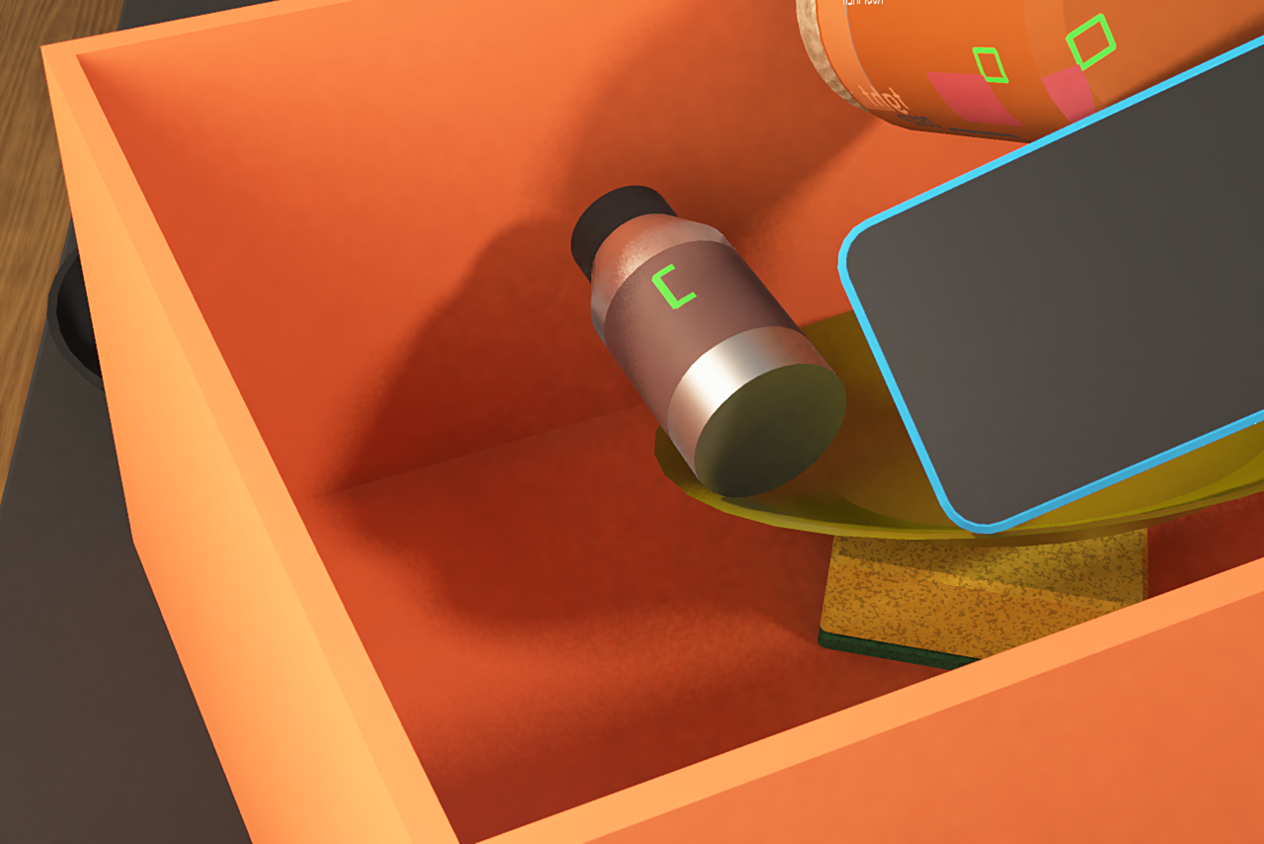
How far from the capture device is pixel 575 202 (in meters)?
0.558

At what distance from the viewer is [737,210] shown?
58.9 centimetres

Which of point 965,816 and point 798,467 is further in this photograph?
point 798,467

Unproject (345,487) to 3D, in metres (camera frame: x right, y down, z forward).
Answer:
(-0.088, 0.020, 0.591)

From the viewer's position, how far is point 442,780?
51.2 cm

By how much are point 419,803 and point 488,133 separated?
26.5 cm

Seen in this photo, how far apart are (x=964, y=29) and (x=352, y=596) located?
241mm

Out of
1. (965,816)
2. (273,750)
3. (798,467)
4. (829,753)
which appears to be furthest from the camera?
(798,467)

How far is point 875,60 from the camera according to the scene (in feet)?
1.618

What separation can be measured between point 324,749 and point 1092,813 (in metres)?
0.148

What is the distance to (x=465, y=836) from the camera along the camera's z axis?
49.9cm

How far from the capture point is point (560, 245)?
566 millimetres

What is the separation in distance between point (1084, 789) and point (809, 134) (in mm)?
270

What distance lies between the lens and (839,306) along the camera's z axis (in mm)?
639

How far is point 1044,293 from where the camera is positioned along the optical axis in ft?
1.374

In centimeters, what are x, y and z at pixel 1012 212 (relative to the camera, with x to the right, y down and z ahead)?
(8.3, -4.6, 42.1)

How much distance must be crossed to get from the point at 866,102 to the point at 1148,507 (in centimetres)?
13.5

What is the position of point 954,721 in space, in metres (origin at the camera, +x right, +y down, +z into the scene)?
(0.055, 0.051, 0.326)

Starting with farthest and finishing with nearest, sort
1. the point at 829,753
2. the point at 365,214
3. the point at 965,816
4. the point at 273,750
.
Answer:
the point at 365,214, the point at 273,750, the point at 965,816, the point at 829,753

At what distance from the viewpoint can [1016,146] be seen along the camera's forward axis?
62.7 centimetres

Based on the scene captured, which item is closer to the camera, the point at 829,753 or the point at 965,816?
the point at 829,753

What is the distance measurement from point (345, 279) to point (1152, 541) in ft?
0.843
